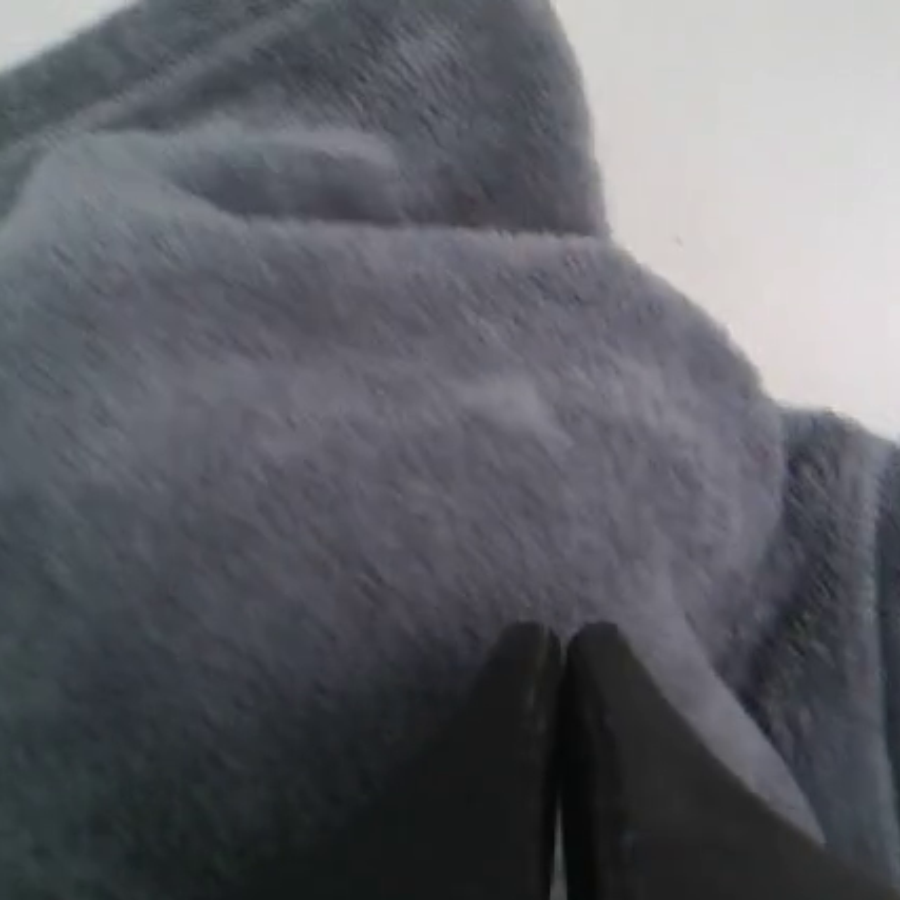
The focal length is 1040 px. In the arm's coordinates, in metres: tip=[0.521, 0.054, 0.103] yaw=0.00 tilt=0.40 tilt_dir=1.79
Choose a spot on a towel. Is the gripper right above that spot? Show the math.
Towel: pixel (298, 464)
Where the gripper would land: (592, 633)
Offset right in the image: about -0.040 m
Offset up in the image: about 0.033 m
Image right, in the arm's axes = (cos(yaw), sin(yaw)) = (cos(0.00), sin(0.00)) = (1.000, 0.000)
Image up, in the arm's axes = (-sin(yaw), cos(yaw)) = (0.000, 1.000)
Move = offset right * image right + offset up * image up = -0.040 * (1.000, 0.000) + 0.033 * (0.000, 1.000) = (-0.040, 0.033) m
New position = tip + move = (0.521, 0.054) + (-0.040, 0.033) = (0.481, 0.087) m
Length of the move = sqrt((-0.040)^2 + 0.033^2) = 0.052 m
Lined up (within 0.02 m)? 0.052 >= 0.02, so no
